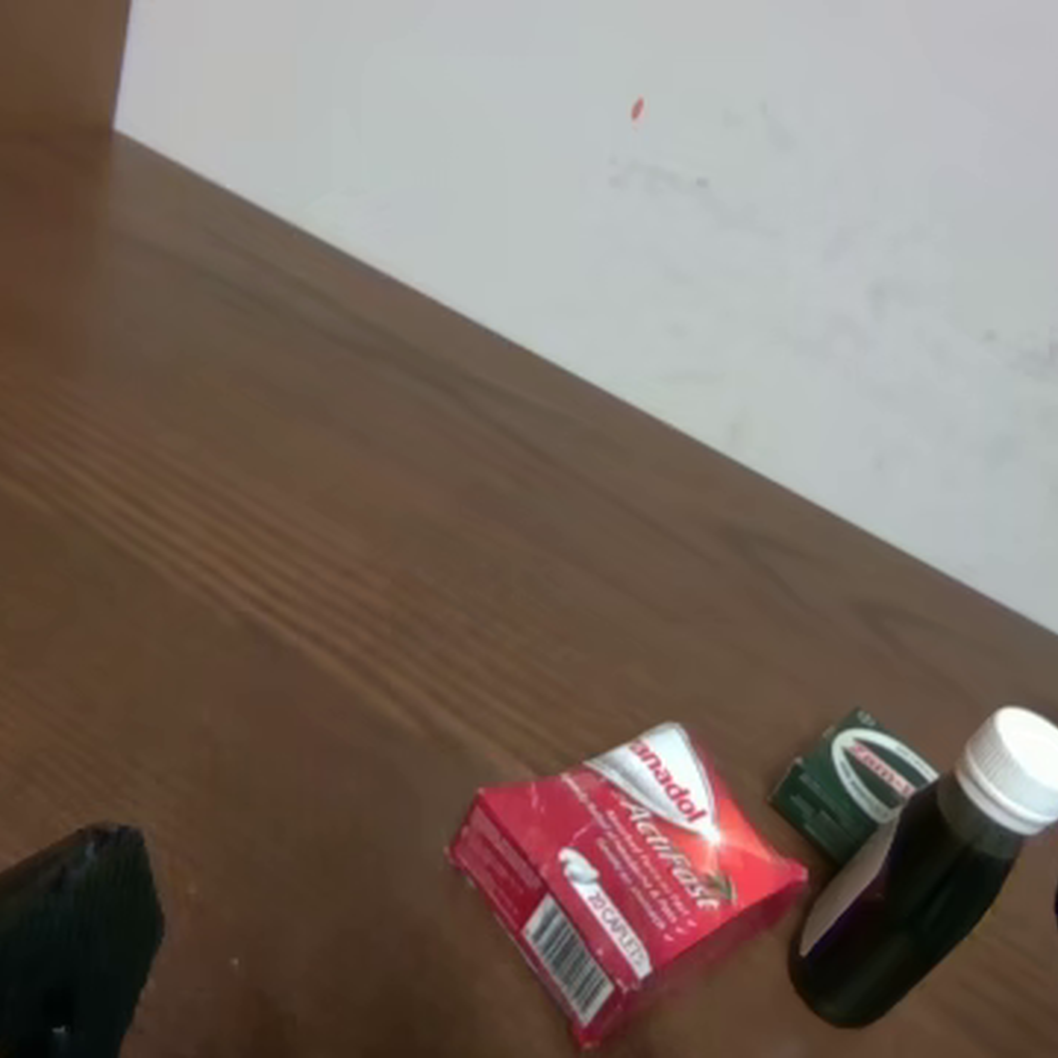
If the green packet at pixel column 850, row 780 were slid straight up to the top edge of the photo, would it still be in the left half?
No.
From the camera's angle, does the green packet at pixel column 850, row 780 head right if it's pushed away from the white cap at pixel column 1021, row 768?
No.
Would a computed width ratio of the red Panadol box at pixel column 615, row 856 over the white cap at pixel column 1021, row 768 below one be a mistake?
Yes.
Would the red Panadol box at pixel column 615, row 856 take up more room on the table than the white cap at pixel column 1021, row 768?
Yes.
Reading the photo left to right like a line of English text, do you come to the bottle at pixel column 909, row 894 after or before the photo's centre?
After.
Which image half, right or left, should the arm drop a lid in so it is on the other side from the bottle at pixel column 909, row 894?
Left.
